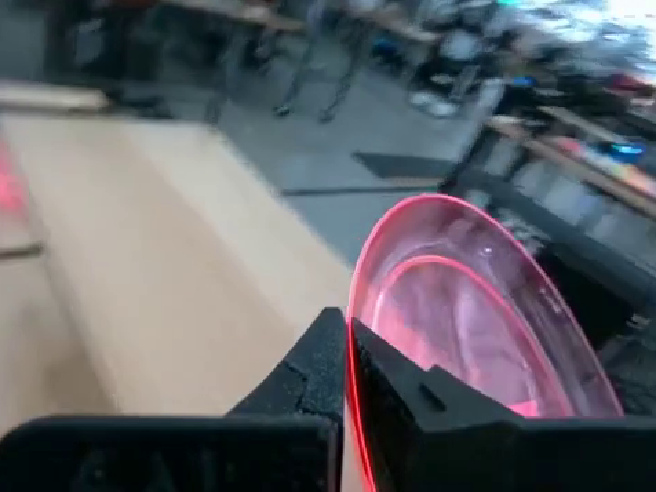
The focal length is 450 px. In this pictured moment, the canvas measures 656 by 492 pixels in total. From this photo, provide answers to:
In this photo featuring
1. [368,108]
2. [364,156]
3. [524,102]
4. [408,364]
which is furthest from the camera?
[368,108]

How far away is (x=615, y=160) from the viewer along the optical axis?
238.6 centimetres

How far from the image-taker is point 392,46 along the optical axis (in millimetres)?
5525

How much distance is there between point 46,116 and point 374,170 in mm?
3201

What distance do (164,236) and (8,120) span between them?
16.8cm

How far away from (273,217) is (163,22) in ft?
9.750

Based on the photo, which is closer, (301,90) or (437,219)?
(437,219)

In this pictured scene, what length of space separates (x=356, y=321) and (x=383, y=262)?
2.18 inches

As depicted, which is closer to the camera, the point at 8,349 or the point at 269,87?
the point at 8,349

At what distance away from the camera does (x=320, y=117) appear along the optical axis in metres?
3.965

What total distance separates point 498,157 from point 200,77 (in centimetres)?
225.7

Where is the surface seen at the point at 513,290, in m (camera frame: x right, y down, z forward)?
(0.070, 0.017, 0.173)

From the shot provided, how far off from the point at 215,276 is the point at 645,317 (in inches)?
84.04

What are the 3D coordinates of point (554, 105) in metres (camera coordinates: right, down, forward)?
(1.229, -0.765, 2.515)

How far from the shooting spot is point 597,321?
2014mm

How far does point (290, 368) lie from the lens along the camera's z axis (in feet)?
0.239

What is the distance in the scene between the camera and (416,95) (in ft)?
18.292

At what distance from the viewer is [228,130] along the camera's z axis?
2.995 meters

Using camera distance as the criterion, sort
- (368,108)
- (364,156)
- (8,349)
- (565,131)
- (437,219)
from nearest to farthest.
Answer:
(437,219) → (8,349) → (565,131) → (364,156) → (368,108)

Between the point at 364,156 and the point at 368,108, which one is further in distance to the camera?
the point at 368,108

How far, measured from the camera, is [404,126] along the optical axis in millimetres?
4824

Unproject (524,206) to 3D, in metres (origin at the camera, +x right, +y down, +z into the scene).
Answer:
(1.011, -0.206, 2.383)

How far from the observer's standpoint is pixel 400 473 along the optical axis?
0.065 meters
